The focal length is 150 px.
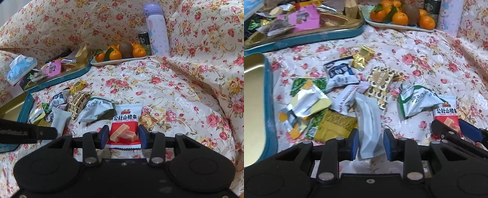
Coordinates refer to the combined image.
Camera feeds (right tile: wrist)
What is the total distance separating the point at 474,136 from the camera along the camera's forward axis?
16.5 centimetres

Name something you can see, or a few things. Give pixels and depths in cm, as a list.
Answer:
- white sachet [369, 124]: 17.3 cm

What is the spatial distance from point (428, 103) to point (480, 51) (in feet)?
0.858

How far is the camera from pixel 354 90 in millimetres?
210

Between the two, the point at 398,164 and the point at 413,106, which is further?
the point at 413,106

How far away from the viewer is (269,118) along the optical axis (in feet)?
0.543

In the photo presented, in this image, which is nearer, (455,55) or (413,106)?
(413,106)

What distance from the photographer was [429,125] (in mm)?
202

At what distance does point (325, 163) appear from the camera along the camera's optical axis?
0.071 meters

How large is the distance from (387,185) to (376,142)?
0.113 metres

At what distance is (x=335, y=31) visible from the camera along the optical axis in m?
0.278

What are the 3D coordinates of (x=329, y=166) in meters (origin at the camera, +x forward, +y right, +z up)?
(0.068, -0.018, -0.034)

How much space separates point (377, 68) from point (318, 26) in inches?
6.33

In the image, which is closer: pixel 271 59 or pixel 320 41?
pixel 271 59

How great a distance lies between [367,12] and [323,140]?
0.346m

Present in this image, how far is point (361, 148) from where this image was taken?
0.158 meters

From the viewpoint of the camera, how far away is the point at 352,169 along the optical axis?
16.6 cm

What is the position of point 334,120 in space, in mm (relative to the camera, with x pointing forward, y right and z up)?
(180, -38, -25)
